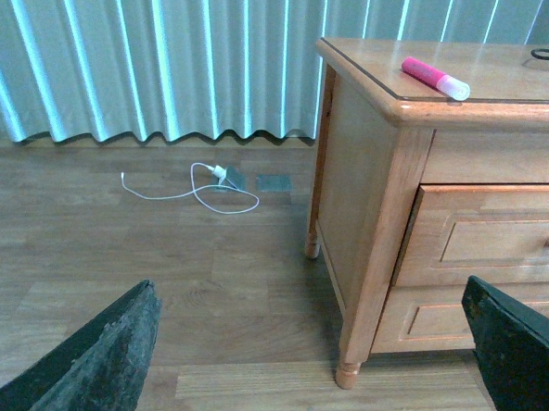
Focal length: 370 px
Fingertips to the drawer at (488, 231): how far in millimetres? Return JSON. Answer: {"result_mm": 431}
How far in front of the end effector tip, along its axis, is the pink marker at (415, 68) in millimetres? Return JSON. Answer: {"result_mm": 367}
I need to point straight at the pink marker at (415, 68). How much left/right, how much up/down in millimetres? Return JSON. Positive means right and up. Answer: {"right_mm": 155, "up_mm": 12}
